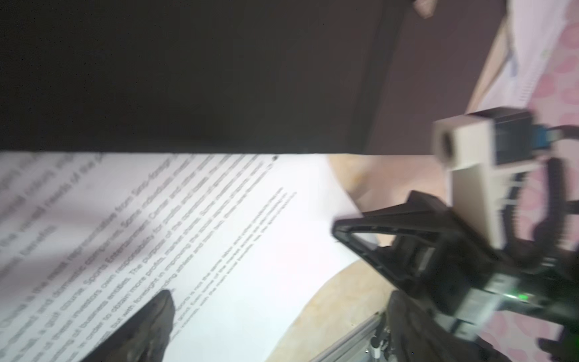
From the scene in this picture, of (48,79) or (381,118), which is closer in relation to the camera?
(48,79)

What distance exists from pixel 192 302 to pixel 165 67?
0.12 metres

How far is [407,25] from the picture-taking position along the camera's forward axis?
165mm

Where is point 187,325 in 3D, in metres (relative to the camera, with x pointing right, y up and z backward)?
(-0.064, -0.084, -0.139)

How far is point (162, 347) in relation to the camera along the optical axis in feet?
0.28

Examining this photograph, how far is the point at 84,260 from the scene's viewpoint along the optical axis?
90 millimetres

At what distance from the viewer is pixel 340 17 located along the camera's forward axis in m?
0.12

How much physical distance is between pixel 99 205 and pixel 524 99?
77.4 cm

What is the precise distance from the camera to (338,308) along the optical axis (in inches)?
11.25

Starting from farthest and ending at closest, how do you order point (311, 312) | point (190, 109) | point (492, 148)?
point (311, 312), point (492, 148), point (190, 109)

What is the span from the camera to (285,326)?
0.22 m

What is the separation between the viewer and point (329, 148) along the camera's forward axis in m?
0.16

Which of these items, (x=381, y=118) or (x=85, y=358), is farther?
(x=381, y=118)

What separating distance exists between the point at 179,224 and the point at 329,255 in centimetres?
15.3

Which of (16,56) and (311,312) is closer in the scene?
(16,56)

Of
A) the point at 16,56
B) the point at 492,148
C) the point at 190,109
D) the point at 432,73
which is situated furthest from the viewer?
the point at 432,73

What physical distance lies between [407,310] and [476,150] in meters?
0.12

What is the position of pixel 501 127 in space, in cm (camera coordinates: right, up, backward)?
(13.2, 3.2, -14.6)

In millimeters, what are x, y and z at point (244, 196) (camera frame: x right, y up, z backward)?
(-27, -8, -131)

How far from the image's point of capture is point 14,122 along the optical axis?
2.51 inches

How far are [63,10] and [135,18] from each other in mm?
19

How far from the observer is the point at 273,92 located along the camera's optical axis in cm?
11.6

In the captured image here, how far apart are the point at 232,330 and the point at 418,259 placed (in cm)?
15.7
